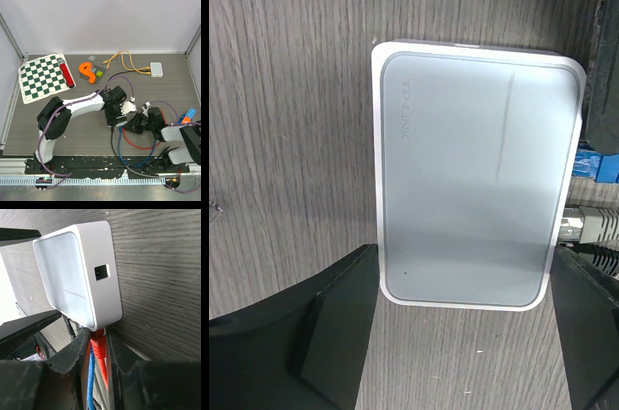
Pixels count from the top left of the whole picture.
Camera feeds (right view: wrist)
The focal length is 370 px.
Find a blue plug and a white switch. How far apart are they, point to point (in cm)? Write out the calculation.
Blue plug: at (615, 168), depth ≈ 13.7 cm
White switch: at (474, 180), depth ≈ 13.1 cm
Difference across the image ≈ 5.2 cm
Depth difference = 13.7 - 13.1 = 0.6 cm
Distance = sqrt(difference across the image^2 + depth difference^2) = sqrt(5.2^2 + 0.6^2) = 5.2 cm
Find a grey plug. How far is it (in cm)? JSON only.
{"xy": [595, 224], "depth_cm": 14.9}
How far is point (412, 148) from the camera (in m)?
0.126
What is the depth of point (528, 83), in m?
0.117
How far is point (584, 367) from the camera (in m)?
0.096
